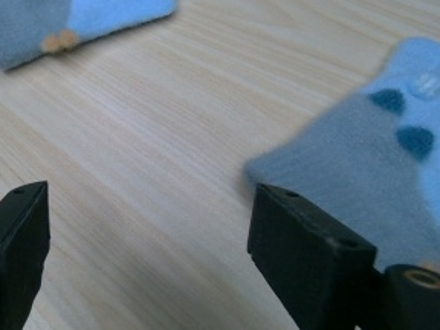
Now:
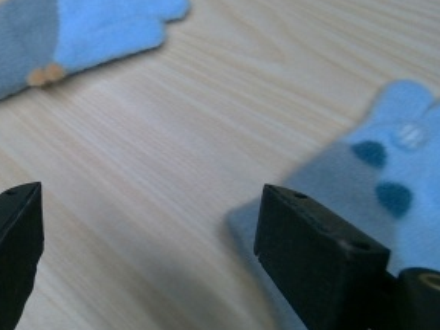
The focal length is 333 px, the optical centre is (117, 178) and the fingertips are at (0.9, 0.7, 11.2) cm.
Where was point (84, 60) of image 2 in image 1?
[97, 27]
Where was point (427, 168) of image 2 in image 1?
out of view
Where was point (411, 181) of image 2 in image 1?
[432, 125]
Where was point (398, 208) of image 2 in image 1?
[420, 149]
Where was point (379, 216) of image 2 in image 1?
[401, 159]
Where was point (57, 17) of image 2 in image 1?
out of view
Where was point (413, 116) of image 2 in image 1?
[429, 68]
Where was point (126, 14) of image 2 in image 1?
out of view
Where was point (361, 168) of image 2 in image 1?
[380, 115]
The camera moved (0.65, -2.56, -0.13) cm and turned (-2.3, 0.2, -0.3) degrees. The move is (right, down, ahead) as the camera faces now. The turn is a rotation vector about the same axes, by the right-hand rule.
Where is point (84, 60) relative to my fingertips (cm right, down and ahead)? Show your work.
Match in image 1: (97, 27)
Lens distortion: small
Without the rotation = (97, 27) rotated by (2.3, -0.2, 0.3) degrees = (96, 10)
Disparity in y = 10 − 60 = -50 px
Pixels from centre = 10 − 178 = -168 px
Depth = (focal length × move down − pixels from centre × move ahead) ÷ disparity = (333 × (-2.56) − (-168) × (-0.13)) ÷ (-50) = (-852.48 − 21.84) ÷ (-50) = -874.32 ÷ (-50) = 17.5 cm
Right of the camera = (x − centre x) × depth ÷ focal length = (84 − 117) × 17.5 ÷ 333 = -1.7 cm
Down from the camera = (y − centre y) × depth ÷ focal length = (60 − 178) × 17.5 ÷ 333 = -6.2 cm
Offset = (right, down, depth) − fingertips = (-1.7, -6.2, 17.5) − (0.9, 0.7, 11.2) = (-2.6, -6.9, 6.3) cm
Between the fingers? no
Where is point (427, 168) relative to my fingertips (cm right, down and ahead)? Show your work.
Match in image 1: out of view, so can't triangulate
Depth ≈ 12.6 cm
Right of the camera = (x − centre x) × depth ÷ focal length = (427 − 117) × 12.6 ÷ 333 = 11.7 cm
Down from the camera = (y − centre y) × depth ÷ focal length = (168 − 178) × 12.6 ÷ 333 = -0.4 cm
Offset = (right, down, depth) − fingertips = (11.7, -0.4, 12.6) − (0.9, 0.7, 11.2) = (10.8, -1.1, 1.4) cm
Between the fingers? no
